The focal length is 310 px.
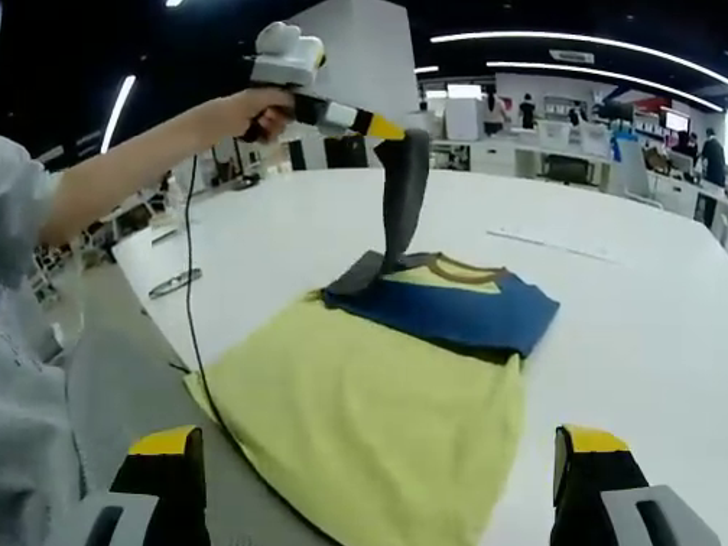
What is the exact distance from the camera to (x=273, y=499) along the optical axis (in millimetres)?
199

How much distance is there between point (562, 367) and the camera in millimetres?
272

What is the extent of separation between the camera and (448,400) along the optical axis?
0.875 feet

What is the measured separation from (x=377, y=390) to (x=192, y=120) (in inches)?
13.56

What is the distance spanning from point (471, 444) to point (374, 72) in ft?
11.122

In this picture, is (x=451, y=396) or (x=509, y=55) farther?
(x=509, y=55)

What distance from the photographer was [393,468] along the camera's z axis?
0.214 metres

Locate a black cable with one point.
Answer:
[188,309]

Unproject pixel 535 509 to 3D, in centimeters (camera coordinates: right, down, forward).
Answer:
(13.0, 17.8, 15.3)

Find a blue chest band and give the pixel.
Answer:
[448,312]

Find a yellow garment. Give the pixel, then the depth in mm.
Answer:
(367, 413), 270 mm

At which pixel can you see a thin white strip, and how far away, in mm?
(551, 241), 540 mm

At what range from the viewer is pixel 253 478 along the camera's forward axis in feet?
0.713

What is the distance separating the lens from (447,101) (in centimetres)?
223.8

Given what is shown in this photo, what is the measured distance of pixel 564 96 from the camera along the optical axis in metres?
4.664

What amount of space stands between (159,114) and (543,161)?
588.5 cm

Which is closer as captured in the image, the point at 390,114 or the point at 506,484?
the point at 506,484

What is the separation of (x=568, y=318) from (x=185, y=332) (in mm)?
582

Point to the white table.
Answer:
(643, 341)

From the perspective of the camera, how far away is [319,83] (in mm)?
2721

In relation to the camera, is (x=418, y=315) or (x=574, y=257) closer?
(x=418, y=315)

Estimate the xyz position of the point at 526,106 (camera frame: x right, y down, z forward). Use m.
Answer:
(3.249, -3.517, 4.954)
